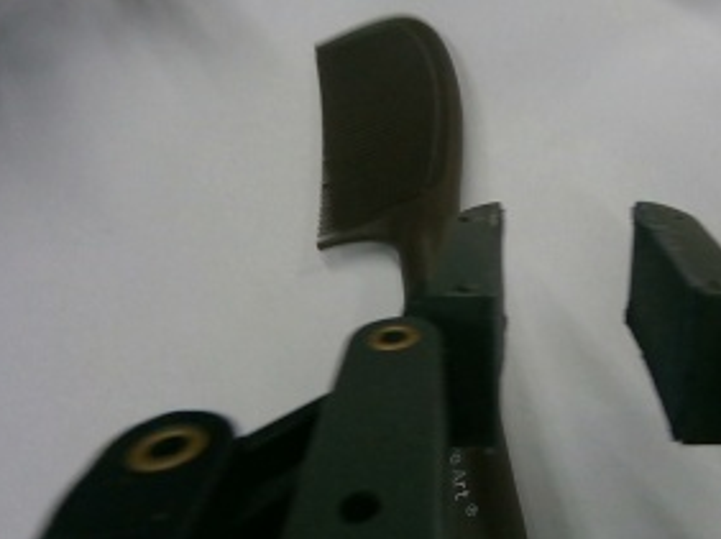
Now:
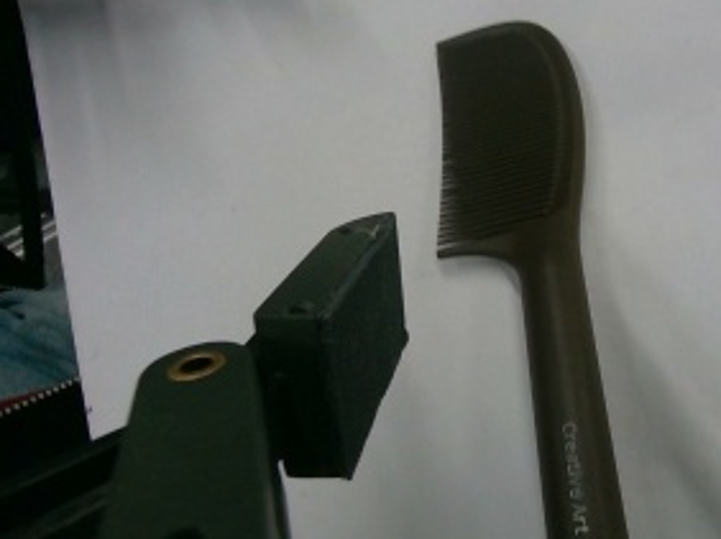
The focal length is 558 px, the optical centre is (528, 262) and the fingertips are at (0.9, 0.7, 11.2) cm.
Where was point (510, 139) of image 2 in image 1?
[387, 126]
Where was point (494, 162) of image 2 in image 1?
[372, 150]
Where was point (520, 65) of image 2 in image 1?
[396, 57]
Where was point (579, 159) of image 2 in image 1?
[456, 138]
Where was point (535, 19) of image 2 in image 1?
[413, 10]
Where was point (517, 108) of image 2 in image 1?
[394, 96]
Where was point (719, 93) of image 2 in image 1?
[593, 61]
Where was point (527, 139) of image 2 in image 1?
[404, 124]
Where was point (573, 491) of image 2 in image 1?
[454, 457]
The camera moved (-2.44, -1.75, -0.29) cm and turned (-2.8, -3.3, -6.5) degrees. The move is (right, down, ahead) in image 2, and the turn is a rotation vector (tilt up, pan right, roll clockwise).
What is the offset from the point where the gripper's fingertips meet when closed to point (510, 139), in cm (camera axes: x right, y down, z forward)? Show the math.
Same point in image 1: (387, 126)
Lens distortion: small
With the camera's turn undone = (387, 126) rotated by (2.8, 3.3, 6.5) degrees = (437, 85)
Parallax in x = 437 - 510 = -73 px
Pixels from centre = 437 - 528 = -91 px
Depth = (focal length * move right - pixels from centre * move ahead) / parallax = (558 * (-2.44) - (-91) * (-0.29)) / (-73) = (-1361.52 - 26.39) / (-73) = -1387.91 / (-73) = 19.0 cm
Right of the camera = (x - centre x) * depth / focal length = (510 - 528) * 19.0 / 558 = -0.6 cm
Down from the camera = (y - centre y) * depth / focal length = (139 - 262) * 19.0 / 558 = -4.2 cm
From the fingertips = (right, down, depth) - fingertips = (-0.6, -4.2, 19.0) - (0.9, 0.7, 11.2) = (-1.5, -4.9, 7.8) cm
Between the fingers? no
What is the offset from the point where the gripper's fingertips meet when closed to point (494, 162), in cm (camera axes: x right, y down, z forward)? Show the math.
Same point in image 1: (372, 150)
Lens distortion: small
With the camera's turn undone = (372, 150) rotated by (2.8, 3.3, 6.5) degrees = (420, 108)
Parallax in x = 420 - 494 = -74 px
Pixels from centre = 420 - 528 = -108 px
Depth = (focal length * move right - pixels from centre * move ahead) / parallax = (558 * (-2.44) - (-108) * (-0.29)) / (-74) = (-1361.52 - 31.32) / (-74) = -1392.84 / (-74) = 18.8 cm
Right of the camera = (x - centre x) * depth / focal length = (494 - 528) * 18.8 / 558 = -1.1 cm
Down from the camera = (y - centre y) * depth / focal length = (162 - 262) * 18.8 / 558 = -3.4 cm
From the fingertips = (right, down, depth) - fingertips = (-1.1, -3.4, 18.8) - (0.9, 0.7, 11.2) = (-2.0, -4.1, 7.6) cm
Between the fingers? no
